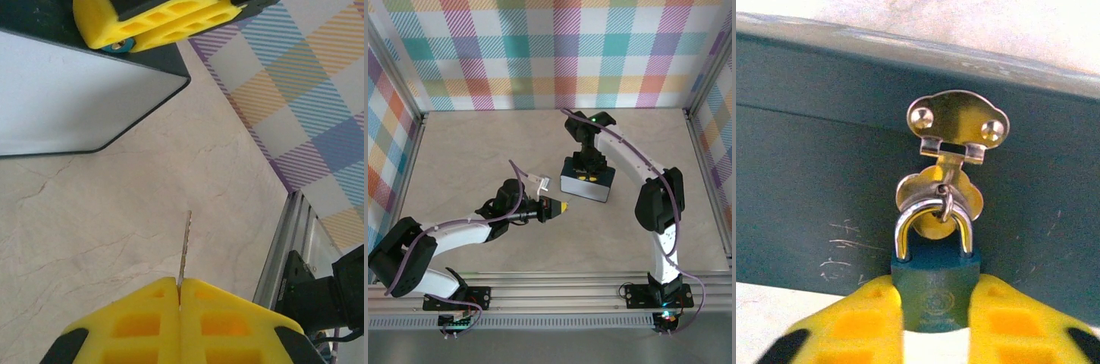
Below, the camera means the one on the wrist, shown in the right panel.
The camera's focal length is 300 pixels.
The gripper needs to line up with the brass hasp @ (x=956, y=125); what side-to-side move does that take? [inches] Right: 0.2 in.
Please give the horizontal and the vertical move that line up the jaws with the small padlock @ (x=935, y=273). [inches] Right: 0.0 in, then up: 0.4 in.
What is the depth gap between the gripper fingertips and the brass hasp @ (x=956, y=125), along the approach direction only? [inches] ~0.3 in.
